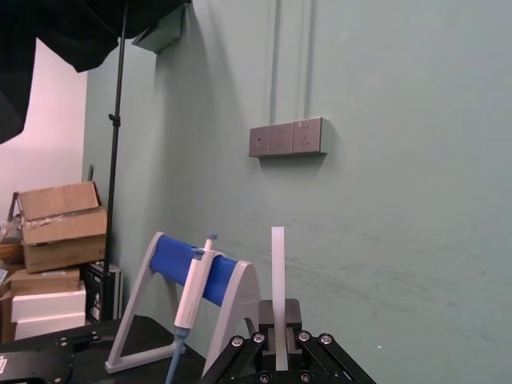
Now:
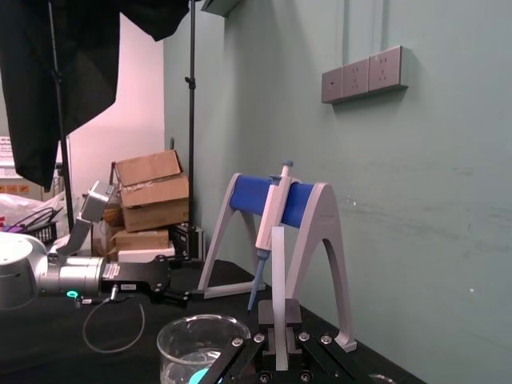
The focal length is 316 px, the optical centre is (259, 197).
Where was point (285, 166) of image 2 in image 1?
[208, 240]
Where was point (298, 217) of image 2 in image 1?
[220, 294]
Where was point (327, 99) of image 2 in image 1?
[254, 154]
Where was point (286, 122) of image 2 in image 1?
[213, 169]
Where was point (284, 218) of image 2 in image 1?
[205, 294]
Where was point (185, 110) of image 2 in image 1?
[108, 138]
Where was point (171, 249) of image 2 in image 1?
[82, 291]
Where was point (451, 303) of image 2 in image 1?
[362, 359]
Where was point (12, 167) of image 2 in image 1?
out of view
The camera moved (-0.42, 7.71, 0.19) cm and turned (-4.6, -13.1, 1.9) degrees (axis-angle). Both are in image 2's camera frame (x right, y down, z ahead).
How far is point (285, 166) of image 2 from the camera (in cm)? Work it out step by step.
Match in image 1: (208, 240)
Lens distortion: small
With the camera's turn undone = (208, 240) rotated by (4.6, 13.1, -1.9) degrees = (282, 214)
Disparity in y = 214 - 166 = 48 px
Pixels from centre = 214 - 197 = 17 px
Depth = (focal length * move down - pixels from centre * move ahead) / disparity = (316 * 7.71 - 17 * 0.19) / 48 = (2436.36 - 3.23) / 48 = 2433.13 / 48 = 50.7 cm
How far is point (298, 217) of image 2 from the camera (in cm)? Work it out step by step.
Match in image 1: (220, 294)
Lens distortion: small
With the camera's turn undone = (220, 294) rotated by (4.6, 13.1, -1.9) degrees = (295, 267)
Disparity in y = 267 - 217 = 50 px
Pixels from centre = 267 - 197 = 70 px
Depth = (focal length * move down - pixels from centre * move ahead) / disparity = (316 * 7.71 - 70 * 0.19) / 50 = (2436.36 - 13.3) / 50 = 2423.06 / 50 = 48.5 cm
